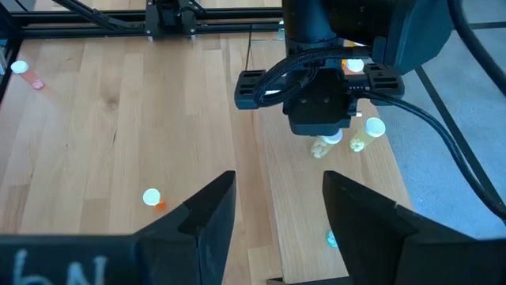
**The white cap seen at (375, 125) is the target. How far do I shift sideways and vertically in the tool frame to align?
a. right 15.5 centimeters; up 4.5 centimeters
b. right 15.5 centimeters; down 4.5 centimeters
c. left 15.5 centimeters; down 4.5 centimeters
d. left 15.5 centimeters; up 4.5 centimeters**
b

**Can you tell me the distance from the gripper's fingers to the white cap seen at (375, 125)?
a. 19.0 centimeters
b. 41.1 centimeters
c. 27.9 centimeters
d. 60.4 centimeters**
c

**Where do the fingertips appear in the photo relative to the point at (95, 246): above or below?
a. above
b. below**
a

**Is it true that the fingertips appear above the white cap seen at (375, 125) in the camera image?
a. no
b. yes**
a

